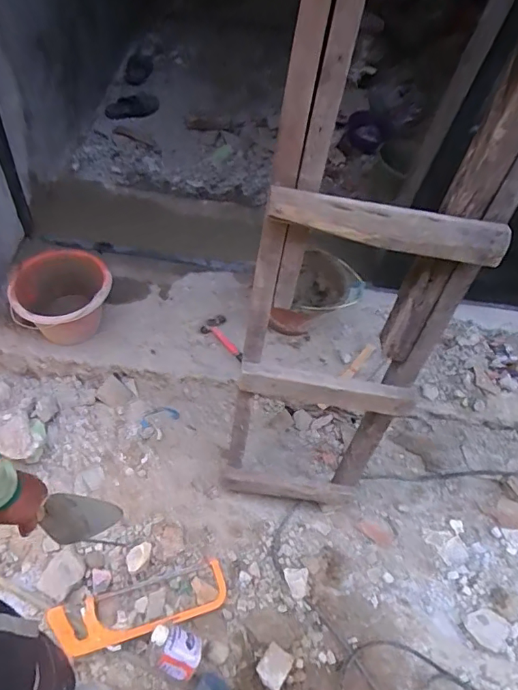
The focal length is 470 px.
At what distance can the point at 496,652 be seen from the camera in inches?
50.94

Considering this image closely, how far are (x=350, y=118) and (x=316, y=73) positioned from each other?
199.1 cm

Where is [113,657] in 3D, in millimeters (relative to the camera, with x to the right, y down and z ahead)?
(-363, 773, 1153)

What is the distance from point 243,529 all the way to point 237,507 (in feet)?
0.279

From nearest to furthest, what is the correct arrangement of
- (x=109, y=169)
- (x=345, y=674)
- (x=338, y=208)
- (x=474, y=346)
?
1. (x=338, y=208)
2. (x=345, y=674)
3. (x=474, y=346)
4. (x=109, y=169)

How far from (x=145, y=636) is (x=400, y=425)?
0.962m

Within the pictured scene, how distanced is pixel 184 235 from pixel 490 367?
122.4 centimetres

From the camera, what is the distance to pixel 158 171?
6.768 ft

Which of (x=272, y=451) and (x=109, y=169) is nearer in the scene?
(x=272, y=451)

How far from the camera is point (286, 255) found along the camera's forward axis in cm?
87.3

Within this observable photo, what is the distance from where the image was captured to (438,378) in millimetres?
1591

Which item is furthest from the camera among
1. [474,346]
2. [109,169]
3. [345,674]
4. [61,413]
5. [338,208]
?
[109,169]

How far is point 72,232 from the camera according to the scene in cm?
168.1

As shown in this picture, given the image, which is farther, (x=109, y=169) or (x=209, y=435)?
(x=109, y=169)

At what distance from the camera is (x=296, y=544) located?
1.366 m

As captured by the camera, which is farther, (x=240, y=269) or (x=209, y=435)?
(x=240, y=269)

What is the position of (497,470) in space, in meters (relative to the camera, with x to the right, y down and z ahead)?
(0.740, 0.391, 1.550)

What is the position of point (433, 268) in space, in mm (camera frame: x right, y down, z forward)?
(311, -140, 872)

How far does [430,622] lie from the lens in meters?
1.315

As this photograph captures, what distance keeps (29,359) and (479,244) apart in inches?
49.00

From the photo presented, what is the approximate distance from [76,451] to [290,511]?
653mm

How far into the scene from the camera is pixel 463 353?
1679 mm

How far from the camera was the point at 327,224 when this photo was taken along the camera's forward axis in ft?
2.605
